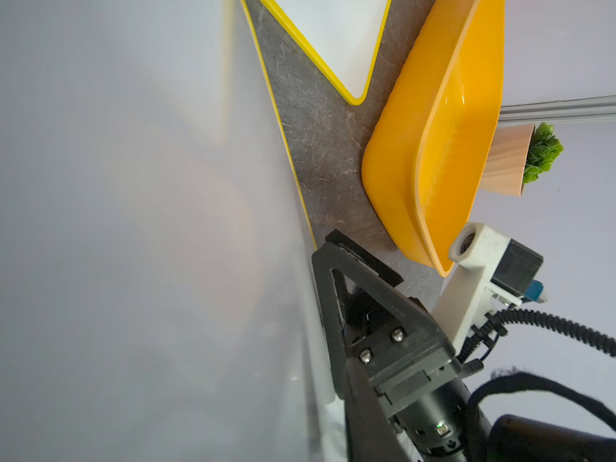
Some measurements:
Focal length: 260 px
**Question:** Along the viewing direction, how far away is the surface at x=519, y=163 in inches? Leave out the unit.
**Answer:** 18.4

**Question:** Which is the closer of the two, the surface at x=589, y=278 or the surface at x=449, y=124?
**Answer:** surface at x=449, y=124

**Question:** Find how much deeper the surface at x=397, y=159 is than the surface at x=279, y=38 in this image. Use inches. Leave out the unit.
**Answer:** 2.1

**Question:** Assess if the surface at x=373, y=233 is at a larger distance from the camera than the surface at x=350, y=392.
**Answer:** Yes

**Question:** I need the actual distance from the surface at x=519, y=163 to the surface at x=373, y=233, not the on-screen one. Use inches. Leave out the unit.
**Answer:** 14.0

